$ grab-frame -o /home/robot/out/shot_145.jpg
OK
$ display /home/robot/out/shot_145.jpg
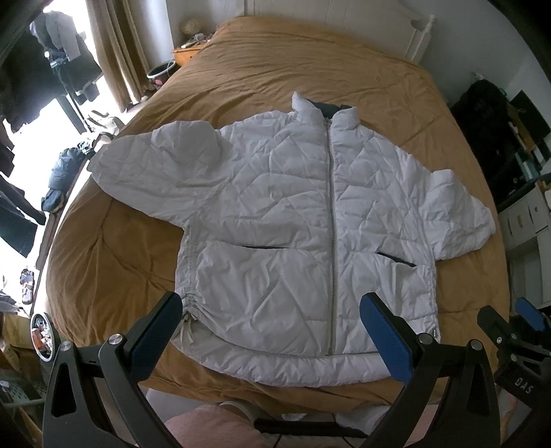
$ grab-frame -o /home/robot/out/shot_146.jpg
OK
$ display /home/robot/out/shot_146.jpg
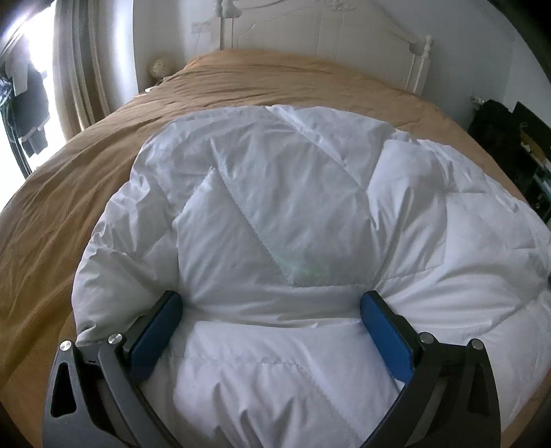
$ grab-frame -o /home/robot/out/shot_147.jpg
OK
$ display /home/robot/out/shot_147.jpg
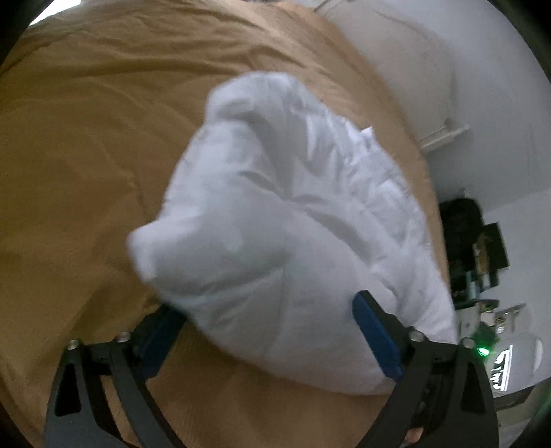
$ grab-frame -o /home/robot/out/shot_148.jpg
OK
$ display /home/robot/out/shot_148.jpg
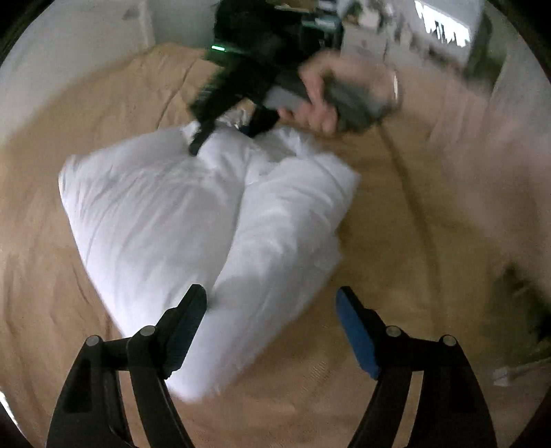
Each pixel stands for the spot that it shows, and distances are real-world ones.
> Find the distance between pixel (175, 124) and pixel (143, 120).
4.8 inches
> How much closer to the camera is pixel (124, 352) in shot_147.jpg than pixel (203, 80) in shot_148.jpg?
18.8 inches
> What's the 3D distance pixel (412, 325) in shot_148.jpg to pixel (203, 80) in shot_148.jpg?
31.1 inches
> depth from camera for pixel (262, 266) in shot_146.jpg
4.0 inches
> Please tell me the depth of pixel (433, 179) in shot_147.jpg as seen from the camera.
57.5 inches
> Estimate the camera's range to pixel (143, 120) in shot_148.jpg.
16.5 inches
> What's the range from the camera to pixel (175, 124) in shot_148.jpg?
15.7 inches
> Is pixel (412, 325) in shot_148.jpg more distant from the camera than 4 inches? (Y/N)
Y
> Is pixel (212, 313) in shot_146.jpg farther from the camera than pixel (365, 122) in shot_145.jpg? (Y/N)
N
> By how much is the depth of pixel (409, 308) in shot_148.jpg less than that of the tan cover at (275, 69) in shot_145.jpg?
19.9 inches
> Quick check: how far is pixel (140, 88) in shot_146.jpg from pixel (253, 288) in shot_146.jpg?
58.6 inches
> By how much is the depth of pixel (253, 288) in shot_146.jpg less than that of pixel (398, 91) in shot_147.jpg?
36.1 inches
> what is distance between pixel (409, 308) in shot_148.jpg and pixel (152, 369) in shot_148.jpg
10.5 inches
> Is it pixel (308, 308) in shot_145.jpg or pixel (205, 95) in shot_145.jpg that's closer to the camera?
pixel (308, 308) in shot_145.jpg
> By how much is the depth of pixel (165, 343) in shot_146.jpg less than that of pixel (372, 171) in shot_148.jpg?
10.2 inches
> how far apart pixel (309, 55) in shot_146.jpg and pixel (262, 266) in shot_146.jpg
52.8 inches
